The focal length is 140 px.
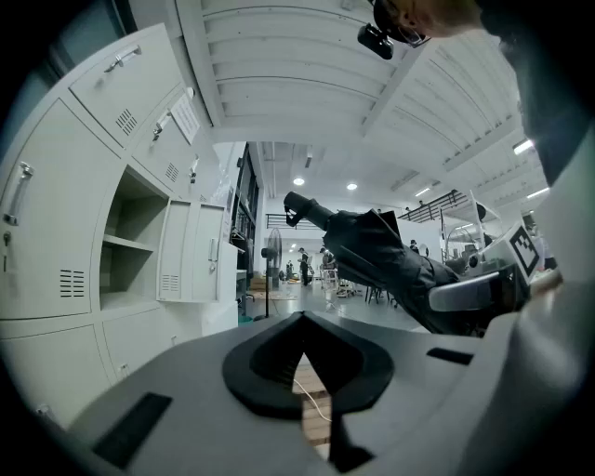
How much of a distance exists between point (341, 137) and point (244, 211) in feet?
11.569

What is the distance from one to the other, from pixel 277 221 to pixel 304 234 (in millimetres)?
1238

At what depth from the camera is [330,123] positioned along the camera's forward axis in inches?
56.66

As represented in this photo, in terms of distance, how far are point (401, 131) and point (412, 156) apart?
1.619ft

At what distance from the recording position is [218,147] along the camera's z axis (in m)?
1.646

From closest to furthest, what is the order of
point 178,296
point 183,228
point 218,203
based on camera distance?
point 178,296 < point 183,228 < point 218,203

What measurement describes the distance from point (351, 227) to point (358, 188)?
5726 mm

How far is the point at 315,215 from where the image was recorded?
0.651 ft

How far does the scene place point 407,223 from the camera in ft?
17.194

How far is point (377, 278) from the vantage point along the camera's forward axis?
0.145 metres

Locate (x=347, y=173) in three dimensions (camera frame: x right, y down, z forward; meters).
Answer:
(1.722, -2.297, 4.516)

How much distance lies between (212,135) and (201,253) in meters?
1.808

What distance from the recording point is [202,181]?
701 mm

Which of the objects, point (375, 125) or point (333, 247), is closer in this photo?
point (333, 247)

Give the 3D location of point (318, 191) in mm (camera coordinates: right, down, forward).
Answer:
(839, -1977, 5604)

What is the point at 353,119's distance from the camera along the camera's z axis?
1389mm

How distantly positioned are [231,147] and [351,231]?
2.822 metres

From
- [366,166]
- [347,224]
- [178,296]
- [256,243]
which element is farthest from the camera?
[256,243]

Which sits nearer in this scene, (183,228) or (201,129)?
(183,228)

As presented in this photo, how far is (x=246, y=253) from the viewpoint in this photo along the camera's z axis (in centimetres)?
237.6

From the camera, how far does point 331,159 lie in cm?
414.5

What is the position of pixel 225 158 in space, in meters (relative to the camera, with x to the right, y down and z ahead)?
(-1.173, -1.297, 1.936)

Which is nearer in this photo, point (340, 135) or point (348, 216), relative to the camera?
point (348, 216)
